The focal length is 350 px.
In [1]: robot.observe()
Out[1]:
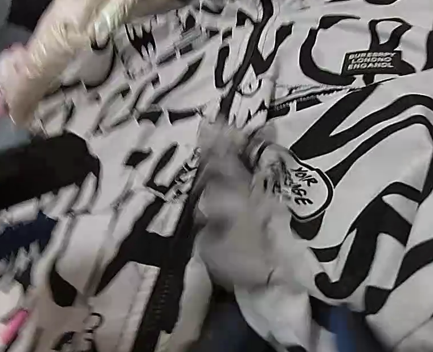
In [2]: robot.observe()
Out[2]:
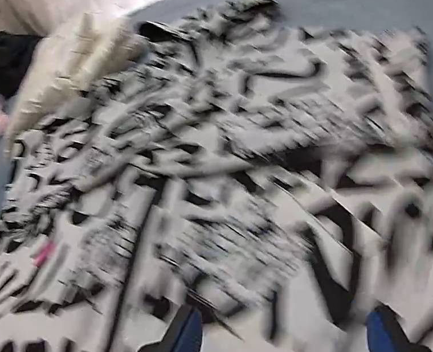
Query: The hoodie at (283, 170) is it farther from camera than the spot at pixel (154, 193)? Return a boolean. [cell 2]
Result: False
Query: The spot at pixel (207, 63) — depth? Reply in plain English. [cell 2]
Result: I'd estimate 55.2 centimeters.
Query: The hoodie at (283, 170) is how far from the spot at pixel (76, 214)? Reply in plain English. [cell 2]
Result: About 24.2 centimeters.
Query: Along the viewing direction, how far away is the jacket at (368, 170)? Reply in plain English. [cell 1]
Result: Looks like 17.6 centimeters.
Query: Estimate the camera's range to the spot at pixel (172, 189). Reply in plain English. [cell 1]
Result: Around 24.2 centimeters.
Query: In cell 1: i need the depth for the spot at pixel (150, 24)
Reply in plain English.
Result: The depth is 42.4 centimeters.
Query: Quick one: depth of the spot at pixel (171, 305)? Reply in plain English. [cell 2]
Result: Somewhere near 20.3 centimeters.
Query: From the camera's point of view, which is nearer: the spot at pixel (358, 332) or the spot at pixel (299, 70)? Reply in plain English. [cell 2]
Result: Should be the spot at pixel (358, 332).
